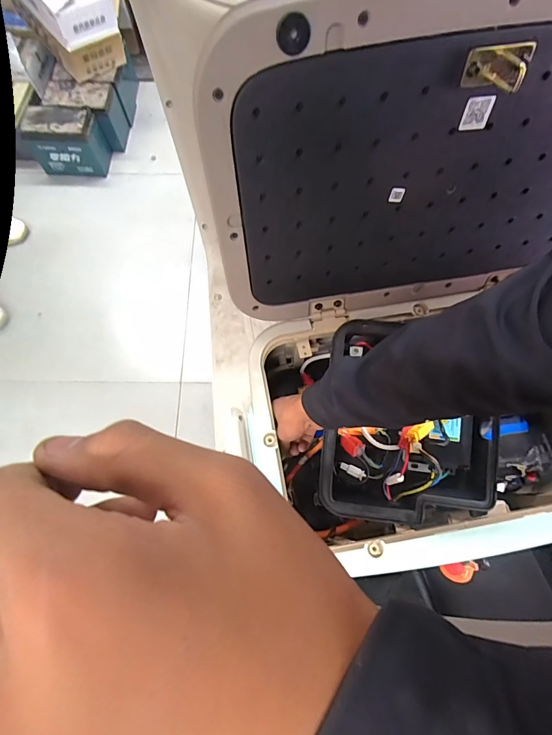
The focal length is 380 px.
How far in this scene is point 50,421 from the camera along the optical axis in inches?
44.65

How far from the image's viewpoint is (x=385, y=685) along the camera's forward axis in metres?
0.085

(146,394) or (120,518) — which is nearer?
(120,518)

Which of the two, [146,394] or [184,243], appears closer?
[146,394]

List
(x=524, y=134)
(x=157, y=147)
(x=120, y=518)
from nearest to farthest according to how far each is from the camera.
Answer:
(x=120, y=518)
(x=524, y=134)
(x=157, y=147)

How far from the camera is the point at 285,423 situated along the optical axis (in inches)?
20.59

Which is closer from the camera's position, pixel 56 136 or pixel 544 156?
pixel 544 156

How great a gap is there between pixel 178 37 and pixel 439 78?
493 millimetres

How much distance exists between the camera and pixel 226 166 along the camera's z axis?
15.74 inches

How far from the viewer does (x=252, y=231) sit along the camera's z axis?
469 millimetres

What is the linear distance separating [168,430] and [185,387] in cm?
15.5

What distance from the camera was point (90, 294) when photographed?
1.306 m

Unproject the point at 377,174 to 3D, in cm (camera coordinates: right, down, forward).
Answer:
(11.6, -22.1, 43.8)

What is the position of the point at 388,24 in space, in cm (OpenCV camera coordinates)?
(9.6, -29.3, 32.6)

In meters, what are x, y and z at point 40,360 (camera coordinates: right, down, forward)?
(-0.756, -0.024, 1.228)

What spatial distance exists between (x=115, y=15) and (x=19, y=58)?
0.399m

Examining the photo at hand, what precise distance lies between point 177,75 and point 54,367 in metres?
0.910

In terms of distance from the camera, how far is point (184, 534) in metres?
0.091

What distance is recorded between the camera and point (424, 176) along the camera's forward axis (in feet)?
1.470

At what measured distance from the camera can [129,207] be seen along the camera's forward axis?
4.817 ft

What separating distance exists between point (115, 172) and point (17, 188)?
36.2cm

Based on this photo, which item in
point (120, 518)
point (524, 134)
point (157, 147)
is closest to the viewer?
point (120, 518)

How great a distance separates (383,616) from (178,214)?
1611 millimetres
